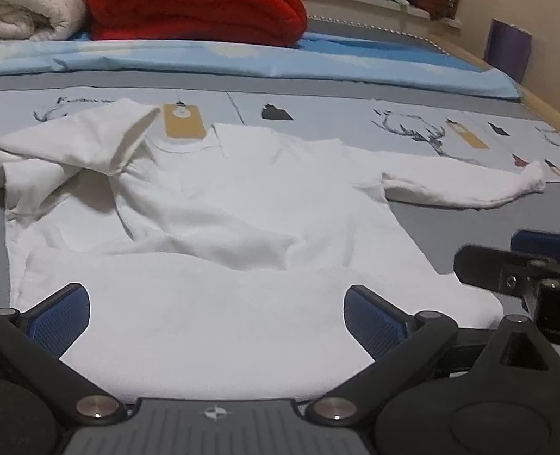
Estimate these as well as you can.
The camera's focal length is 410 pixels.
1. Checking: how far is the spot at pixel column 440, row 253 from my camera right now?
Close to 472 millimetres.
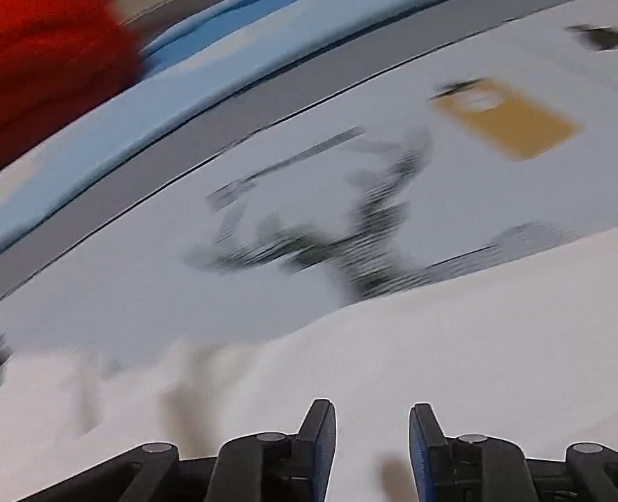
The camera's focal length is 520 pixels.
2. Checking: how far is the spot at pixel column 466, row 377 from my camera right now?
Close to 219 millimetres.
